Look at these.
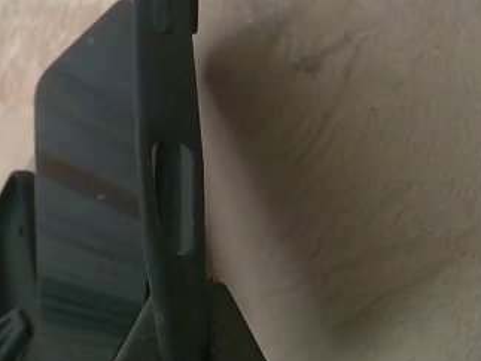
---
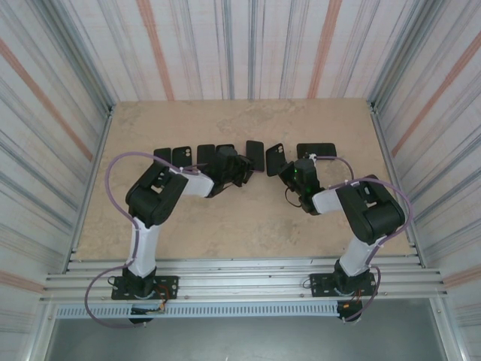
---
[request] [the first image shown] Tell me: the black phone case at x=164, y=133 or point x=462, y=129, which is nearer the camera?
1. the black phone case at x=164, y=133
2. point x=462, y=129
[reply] 1. the black phone case at x=164, y=133
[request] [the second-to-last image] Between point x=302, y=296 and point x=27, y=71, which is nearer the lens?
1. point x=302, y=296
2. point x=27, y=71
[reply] 1. point x=302, y=296
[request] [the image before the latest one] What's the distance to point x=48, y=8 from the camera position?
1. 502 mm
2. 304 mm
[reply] 2. 304 mm
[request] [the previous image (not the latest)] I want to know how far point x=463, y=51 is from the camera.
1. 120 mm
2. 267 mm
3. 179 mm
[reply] 1. 120 mm
